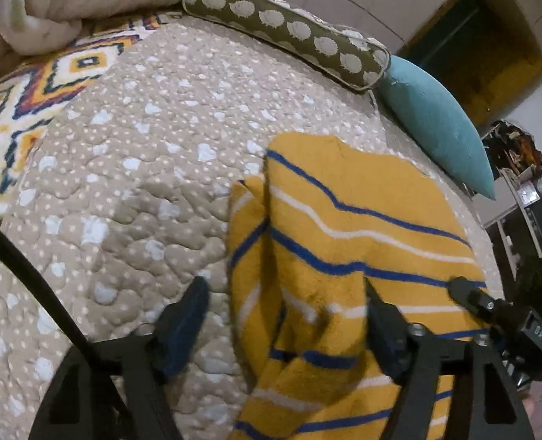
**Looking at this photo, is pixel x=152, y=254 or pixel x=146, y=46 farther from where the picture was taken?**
Pixel x=146, y=46 is the more distant one.

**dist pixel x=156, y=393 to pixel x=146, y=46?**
Roughly 33.2 cm in a straight line.

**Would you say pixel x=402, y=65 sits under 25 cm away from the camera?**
No.

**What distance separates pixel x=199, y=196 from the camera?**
Roughly 15.3 cm.

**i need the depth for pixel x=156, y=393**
Depth: 4.7 cm.

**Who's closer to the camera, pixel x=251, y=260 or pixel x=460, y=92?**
Pixel x=251, y=260 is closer.

